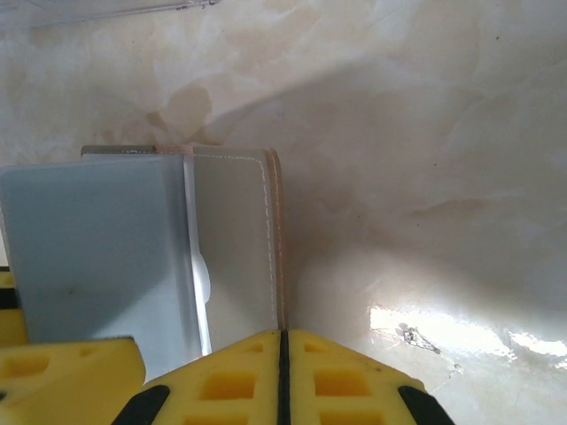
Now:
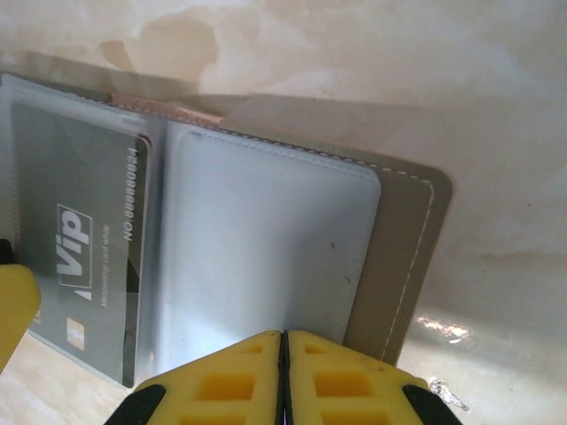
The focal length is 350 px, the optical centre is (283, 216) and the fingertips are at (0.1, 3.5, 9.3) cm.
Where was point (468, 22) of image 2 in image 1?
[357, 46]
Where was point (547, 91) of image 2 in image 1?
[422, 78]
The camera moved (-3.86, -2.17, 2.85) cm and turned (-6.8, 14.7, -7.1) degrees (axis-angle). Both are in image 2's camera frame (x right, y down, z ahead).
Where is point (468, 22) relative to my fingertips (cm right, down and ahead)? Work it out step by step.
Same point in image 1: (357, 46)
Lens distortion: small
With the camera's turn undone = (357, 46) rotated by (6.8, -14.7, 7.1) degrees = (292, 3)
Disparity in x = 292 - 468 = -176 px
Pixels from centre = 292 - 283 = 9 px
Depth = (focal length * move right - pixels from centre * move ahead) / disparity = (350 * (-3.86) - 9 * 2.85) / (-176) = (-1351 - 25.65) / (-176) = -1376.65 / (-176) = 7.8 cm
Right of the camera = (x - centre x) * depth / focal length = (468 - 283) * 7.8 / 350 = 4.1 cm
Down from the camera = (y - centre y) * depth / focal length = (22 - 216) * 7.8 / 350 = -4.3 cm
From the fingertips = (right, down, depth) - fingertips = (4.1, -4.3, 7.8) - (0.1, 3.5, 9.3) = (4.0, -7.8, -1.5) cm
Between the fingers? no
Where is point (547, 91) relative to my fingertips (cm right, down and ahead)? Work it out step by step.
Same point in image 1: (422, 78)
Lens distortion: small
With the camera's turn undone = (422, 78) rotated by (6.8, -14.7, 7.1) degrees = (348, 52)
Disparity in x = 348 - 547 = -199 px
Pixels from centre = 348 - 283 = 65 px
Depth = (focal length * move right - pixels from centre * move ahead) / disparity = (350 * (-3.86) - 65 * 2.85) / (-199) = (-1351 - 185.25) / (-199) = -1536.25 / (-199) = 7.7 cm
Right of the camera = (x - centre x) * depth / focal length = (547 - 283) * 7.7 / 350 = 5.8 cm
Down from the camera = (y - centre y) * depth / focal length = (91 - 216) * 7.7 / 350 = -2.8 cm
From the fingertips = (right, down, depth) - fingertips = (5.8, -2.8, 7.7) - (0.1, 3.5, 9.3) = (5.7, -6.3, -1.6) cm
Between the fingers? no
